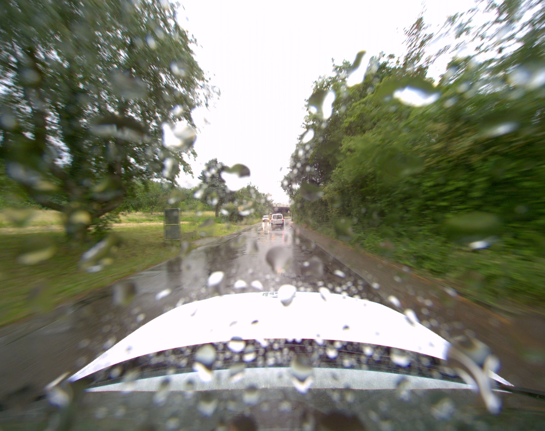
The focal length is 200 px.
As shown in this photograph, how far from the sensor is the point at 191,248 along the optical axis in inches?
424

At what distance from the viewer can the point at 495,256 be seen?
3.39 meters

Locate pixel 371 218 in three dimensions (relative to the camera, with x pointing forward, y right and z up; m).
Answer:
(8.46, 3.96, -0.19)

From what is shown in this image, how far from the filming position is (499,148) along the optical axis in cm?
354

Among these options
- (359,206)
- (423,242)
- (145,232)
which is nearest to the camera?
(423,242)

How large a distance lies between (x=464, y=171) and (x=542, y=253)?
1.77 metres

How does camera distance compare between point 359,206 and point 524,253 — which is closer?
point 524,253

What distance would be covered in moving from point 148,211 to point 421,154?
54.5 m

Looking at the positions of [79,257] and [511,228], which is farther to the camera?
[79,257]

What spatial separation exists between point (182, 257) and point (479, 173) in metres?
11.6

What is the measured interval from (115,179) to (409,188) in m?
11.0

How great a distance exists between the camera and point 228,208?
36.4 metres

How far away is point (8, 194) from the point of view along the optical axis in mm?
9491

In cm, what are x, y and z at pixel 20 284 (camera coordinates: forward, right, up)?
(462, -579, -156)

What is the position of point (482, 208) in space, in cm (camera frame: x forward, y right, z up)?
(386, 390, 12)

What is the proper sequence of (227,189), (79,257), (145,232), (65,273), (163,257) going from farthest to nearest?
(227,189), (145,232), (163,257), (79,257), (65,273)

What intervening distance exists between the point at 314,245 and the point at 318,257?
313 centimetres

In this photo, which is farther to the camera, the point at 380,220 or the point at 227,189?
the point at 227,189

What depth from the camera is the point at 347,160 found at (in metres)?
7.38

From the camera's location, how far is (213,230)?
1922 centimetres

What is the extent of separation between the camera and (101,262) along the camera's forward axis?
6780mm

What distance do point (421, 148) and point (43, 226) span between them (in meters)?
26.0

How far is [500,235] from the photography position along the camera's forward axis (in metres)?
3.73
